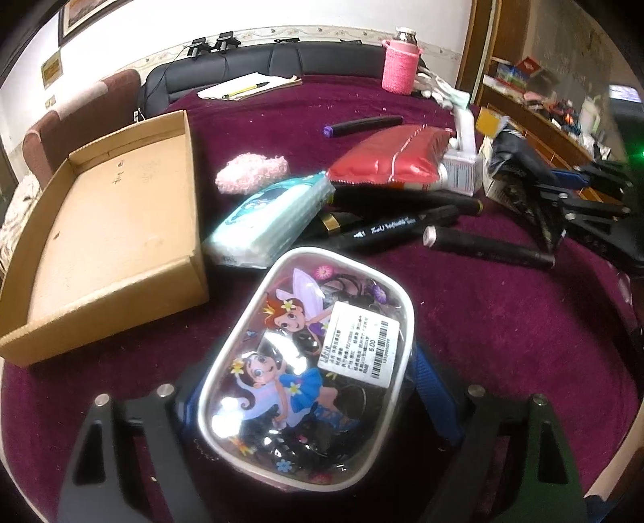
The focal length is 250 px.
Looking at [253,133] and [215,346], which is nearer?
[215,346]

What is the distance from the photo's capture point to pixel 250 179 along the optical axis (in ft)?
0.535

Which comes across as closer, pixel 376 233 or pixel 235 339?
pixel 235 339

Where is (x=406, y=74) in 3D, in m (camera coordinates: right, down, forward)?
(0.204, -0.468, 0.425)

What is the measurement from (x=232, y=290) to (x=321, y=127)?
25.3cm

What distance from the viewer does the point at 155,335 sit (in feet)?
0.378

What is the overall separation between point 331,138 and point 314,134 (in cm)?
2.3

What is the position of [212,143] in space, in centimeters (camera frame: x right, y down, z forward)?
(-13.4, -15.8, 25.5)

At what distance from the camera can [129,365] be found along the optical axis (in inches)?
4.01

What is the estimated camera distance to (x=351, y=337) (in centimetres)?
9.5

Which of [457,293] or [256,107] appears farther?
[256,107]

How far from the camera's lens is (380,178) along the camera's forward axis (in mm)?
149

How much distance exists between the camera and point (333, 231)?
147 millimetres

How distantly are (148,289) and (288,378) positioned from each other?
0.081 meters

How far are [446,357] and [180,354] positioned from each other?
14.6 cm

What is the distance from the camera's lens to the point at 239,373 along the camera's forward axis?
80 mm

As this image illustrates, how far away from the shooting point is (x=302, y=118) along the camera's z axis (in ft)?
1.000
